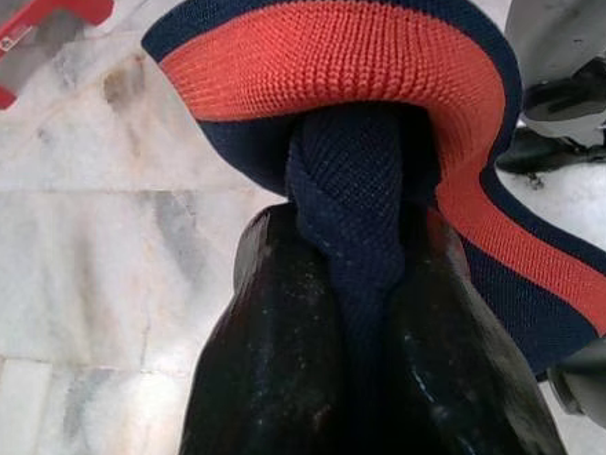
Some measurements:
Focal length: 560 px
(1) Looking at this photo, is the spot at pixel (497, 292) or the spot at pixel (254, 123) farther from where the picture was taken?
Solution: spot at pixel (497, 292)
(2) How much distance separates the camera from the spot at pixel (265, 75) (mm)? Just the number.
Solution: 69
(3) Which is at less depth: the spot at pixel (524, 171) or the spot at pixel (495, 324)?
Solution: spot at pixel (495, 324)
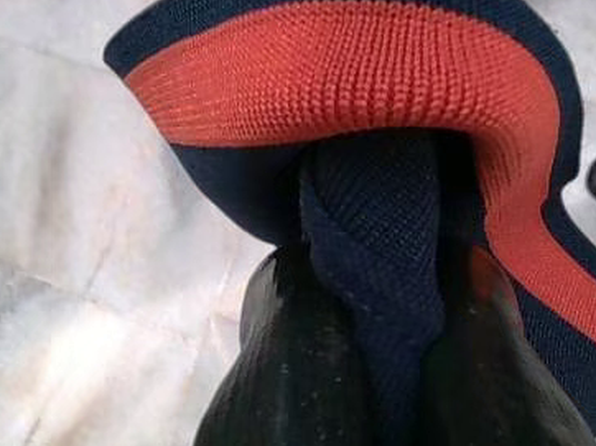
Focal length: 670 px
(4) Looking at this photo, is the spot at pixel (33, 13) or the spot at pixel (170, 275) farther from where the picture was taken?
Solution: spot at pixel (33, 13)
(5) How much distance separates the camera from the spot at pixel (61, 283) (mm)? Just the number.
Solution: 915
(6) Which is at less depth: the spot at pixel (84, 84) or the spot at pixel (433, 55)?
Solution: spot at pixel (433, 55)
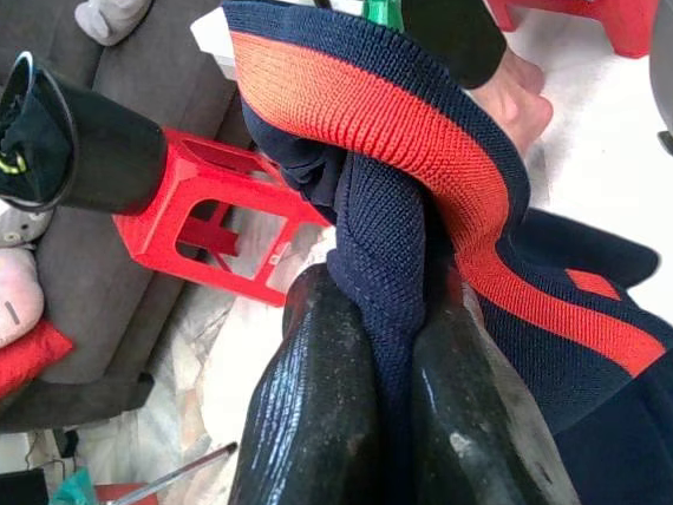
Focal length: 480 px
(7) Looking at this photo, is the spot at pixel (203, 151) or the spot at pixel (653, 205) farther from where the picture was taken?
Solution: spot at pixel (203, 151)
(8) How much distance separates the camera from the spot at pixel (143, 225) (mm)? Just the number.
Solution: 1055
(9) Which is at less depth: the spot at pixel (587, 275) or the spot at pixel (377, 464)?
Solution: spot at pixel (377, 464)
